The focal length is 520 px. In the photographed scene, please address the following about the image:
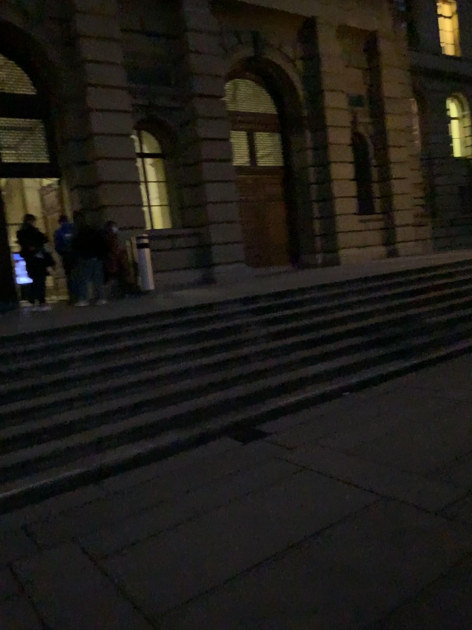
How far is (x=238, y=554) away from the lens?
2.91 meters

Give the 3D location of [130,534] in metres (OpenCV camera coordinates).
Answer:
(-0.65, 1.41, 3.27)

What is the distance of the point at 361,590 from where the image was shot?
8.09ft

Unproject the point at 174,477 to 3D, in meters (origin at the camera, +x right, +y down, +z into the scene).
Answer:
(-0.47, 1.32, 4.09)

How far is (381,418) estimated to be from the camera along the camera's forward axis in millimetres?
4828

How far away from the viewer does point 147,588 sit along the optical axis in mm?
2691

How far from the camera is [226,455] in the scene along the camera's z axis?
4449 millimetres

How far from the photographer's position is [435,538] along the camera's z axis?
2.81 m

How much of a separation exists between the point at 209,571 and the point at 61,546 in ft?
3.38

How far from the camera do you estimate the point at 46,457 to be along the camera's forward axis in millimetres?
4488

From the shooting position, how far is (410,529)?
116 inches

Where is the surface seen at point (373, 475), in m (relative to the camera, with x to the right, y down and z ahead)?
(0.98, 1.18, 3.70)

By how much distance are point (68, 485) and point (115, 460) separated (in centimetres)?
44

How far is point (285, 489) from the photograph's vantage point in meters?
3.66
